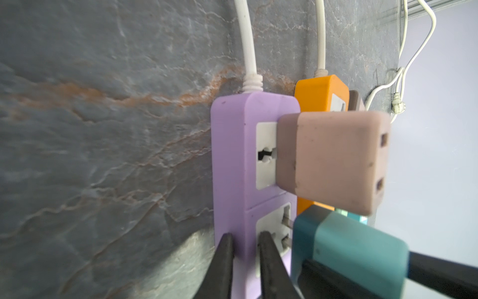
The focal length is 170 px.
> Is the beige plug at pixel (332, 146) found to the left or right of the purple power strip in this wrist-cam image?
right
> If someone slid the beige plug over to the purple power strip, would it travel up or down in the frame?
down
